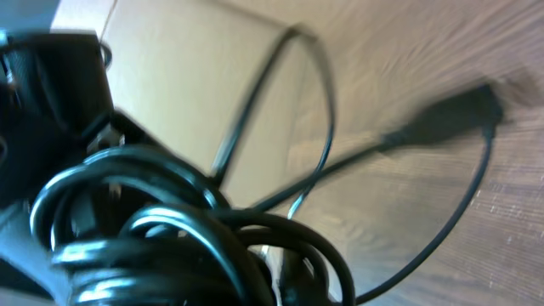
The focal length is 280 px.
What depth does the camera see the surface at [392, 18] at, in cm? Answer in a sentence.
From the lens, the surface at [392, 18] is about 48.5 centimetres away.
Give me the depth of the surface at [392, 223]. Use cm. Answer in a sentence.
Looking through the camera, the surface at [392, 223] is about 37.0 centimetres away.
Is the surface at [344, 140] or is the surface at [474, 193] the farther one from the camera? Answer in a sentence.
Comparing the surface at [474, 193] and the surface at [344, 140], the more distant object is the surface at [344, 140].
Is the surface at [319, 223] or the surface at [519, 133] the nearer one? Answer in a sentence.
Between the surface at [319, 223] and the surface at [519, 133], the one more in the foreground is the surface at [519, 133].
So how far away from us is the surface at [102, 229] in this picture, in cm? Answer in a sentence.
Measured from the camera, the surface at [102, 229] is 10.6 centimetres away.
